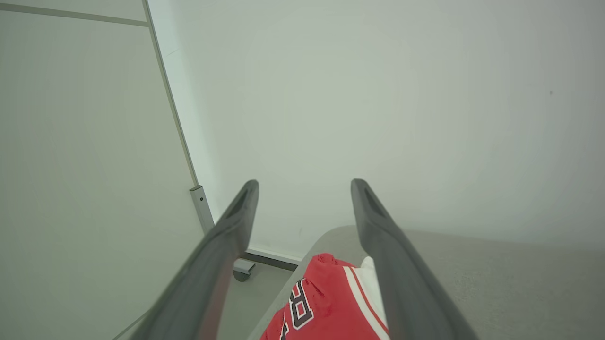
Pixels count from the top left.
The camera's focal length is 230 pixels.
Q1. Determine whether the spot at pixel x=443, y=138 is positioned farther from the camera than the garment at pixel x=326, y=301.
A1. Yes

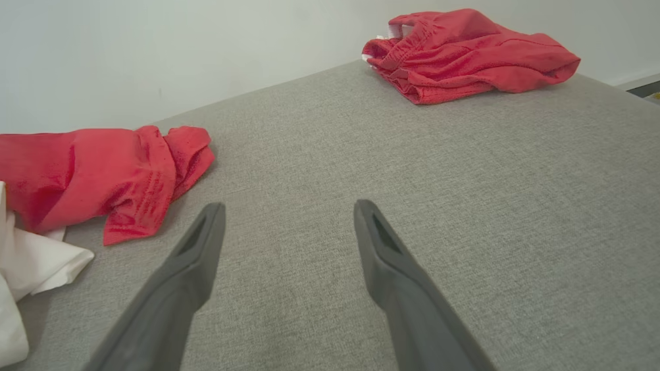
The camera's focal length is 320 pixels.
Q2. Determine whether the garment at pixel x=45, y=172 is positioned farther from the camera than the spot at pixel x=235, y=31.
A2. No

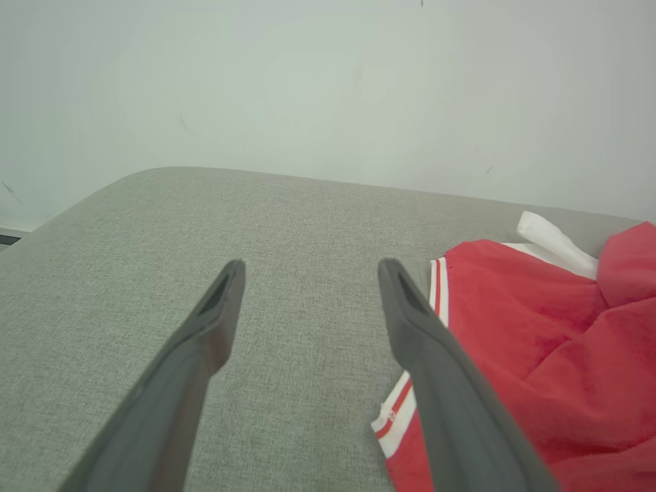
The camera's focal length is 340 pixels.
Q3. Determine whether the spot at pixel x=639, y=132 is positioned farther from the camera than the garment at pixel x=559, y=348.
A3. Yes

